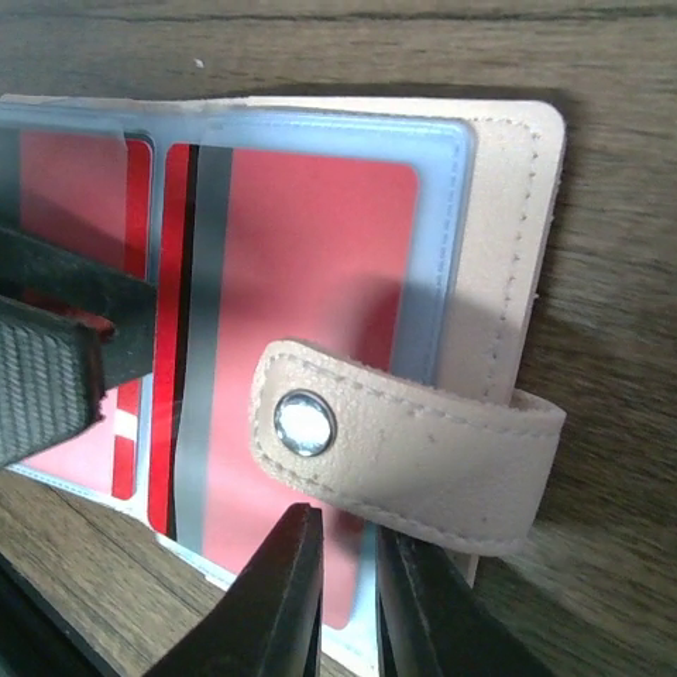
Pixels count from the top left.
Quick question, how long is the strap seen at [439, 466]?
A) 0.04 meters
B) 0.08 meters
A

The strap seen at [439, 466] is how far from the camera?
A) 0.26 meters
B) 0.04 meters
C) 0.07 meters
D) 0.14 meters
C

